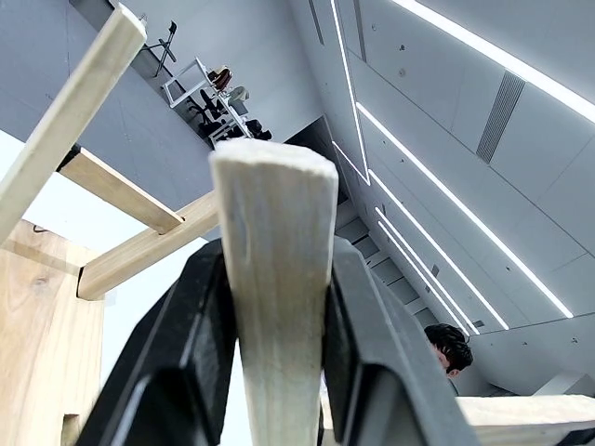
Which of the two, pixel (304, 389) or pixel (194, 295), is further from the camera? Pixel (304, 389), it's more distant.
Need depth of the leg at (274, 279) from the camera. Around 6.9 cm.
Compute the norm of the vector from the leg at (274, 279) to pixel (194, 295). Close to 1.9 cm.
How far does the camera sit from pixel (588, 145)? Somewhere near 154.1 cm.
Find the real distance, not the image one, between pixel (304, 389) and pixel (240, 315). They're about 3.4 cm apart.
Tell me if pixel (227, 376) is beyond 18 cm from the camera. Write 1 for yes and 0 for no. 0
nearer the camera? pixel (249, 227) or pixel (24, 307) Pixel (249, 227) is nearer the lens.
